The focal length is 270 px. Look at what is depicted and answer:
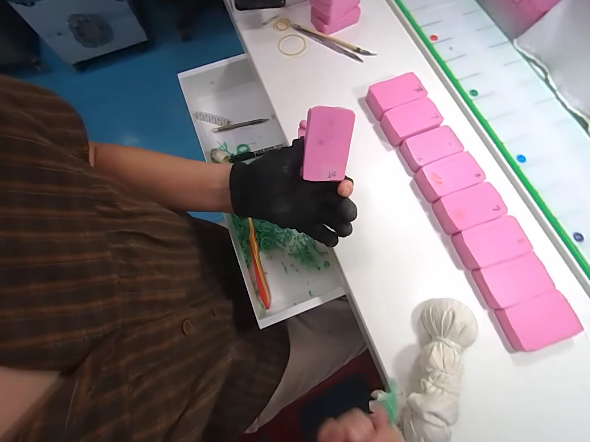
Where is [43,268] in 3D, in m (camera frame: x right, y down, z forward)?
(-0.151, 0.029, 0.163)

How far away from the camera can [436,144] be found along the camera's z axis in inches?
14.07

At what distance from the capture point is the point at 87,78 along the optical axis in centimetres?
143.0

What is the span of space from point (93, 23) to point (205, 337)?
1577 mm

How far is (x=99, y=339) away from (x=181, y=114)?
1.73m

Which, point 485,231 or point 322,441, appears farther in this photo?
point 485,231

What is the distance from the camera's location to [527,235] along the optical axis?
1.027 ft

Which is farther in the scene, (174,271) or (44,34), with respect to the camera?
(44,34)

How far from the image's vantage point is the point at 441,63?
410 mm

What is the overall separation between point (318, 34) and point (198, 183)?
0.33m

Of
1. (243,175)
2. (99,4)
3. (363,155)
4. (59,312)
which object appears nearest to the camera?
(59,312)

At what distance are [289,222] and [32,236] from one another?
20.8 centimetres

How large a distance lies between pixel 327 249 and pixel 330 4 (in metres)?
0.36

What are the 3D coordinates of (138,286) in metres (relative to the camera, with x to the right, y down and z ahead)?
(-0.122, 0.051, 0.210)

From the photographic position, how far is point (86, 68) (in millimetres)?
1379

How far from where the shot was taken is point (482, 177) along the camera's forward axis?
336 millimetres

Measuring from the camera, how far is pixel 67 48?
1.26 meters

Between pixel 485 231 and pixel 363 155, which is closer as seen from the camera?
pixel 485 231

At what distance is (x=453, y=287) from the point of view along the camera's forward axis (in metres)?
0.32

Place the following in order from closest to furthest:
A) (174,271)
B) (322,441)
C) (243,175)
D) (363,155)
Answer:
1. (322,441)
2. (174,271)
3. (243,175)
4. (363,155)

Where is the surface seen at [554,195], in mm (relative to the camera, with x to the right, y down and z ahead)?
(327, -32, 341)

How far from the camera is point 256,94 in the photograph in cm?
52.4

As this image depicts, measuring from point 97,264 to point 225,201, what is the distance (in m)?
0.14
